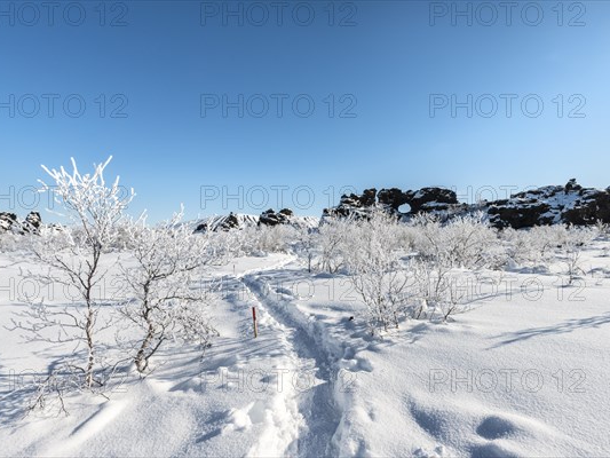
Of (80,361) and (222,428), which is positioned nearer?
(222,428)

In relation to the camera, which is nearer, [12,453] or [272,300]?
[12,453]

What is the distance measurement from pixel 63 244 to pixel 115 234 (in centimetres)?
70

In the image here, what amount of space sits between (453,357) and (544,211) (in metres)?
61.8

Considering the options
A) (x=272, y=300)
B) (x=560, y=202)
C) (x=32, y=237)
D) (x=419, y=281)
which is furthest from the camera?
(x=560, y=202)

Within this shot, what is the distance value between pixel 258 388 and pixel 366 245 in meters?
5.05

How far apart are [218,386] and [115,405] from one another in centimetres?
143

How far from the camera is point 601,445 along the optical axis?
2986 millimetres

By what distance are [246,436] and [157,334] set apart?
9.22ft

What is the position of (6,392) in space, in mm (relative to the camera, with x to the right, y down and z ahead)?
(-4817, 2639, 5045)

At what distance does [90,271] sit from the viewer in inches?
182

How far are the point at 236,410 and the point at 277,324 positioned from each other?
4361 mm

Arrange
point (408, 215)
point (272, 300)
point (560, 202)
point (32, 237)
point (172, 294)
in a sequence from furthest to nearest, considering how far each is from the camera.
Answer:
1. point (408, 215)
2. point (560, 202)
3. point (272, 300)
4. point (172, 294)
5. point (32, 237)

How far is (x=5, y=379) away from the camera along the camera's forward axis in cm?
545

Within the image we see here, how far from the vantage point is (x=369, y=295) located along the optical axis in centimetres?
708

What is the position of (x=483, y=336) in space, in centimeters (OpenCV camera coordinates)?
(337, 202, 567)

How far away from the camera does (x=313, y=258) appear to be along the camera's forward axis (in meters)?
21.2

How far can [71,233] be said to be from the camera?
470 centimetres

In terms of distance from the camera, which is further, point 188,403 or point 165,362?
point 165,362

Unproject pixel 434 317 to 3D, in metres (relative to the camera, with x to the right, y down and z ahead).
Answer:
(3.01, 2.07, 7.02)

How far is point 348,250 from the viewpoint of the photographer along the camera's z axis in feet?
52.2

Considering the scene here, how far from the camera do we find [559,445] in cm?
302

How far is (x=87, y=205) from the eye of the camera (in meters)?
4.45
